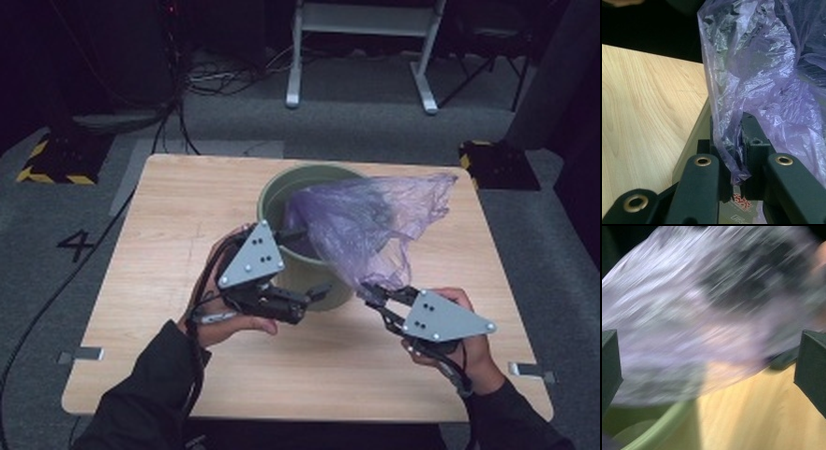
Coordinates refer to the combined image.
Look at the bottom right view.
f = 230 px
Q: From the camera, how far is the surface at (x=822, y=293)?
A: The surface at (x=822, y=293) sits about 18.0 centimetres away.
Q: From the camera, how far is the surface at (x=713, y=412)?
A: The surface at (x=713, y=412) sits about 38.8 centimetres away.
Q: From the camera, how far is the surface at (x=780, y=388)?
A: The surface at (x=780, y=388) sits about 41.7 centimetres away.
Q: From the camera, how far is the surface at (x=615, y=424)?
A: The surface at (x=615, y=424) sits about 34.4 centimetres away.
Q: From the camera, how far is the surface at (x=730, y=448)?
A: The surface at (x=730, y=448) sits about 33.5 centimetres away.
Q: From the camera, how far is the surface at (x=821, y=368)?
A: The surface at (x=821, y=368) sits about 9.2 centimetres away.
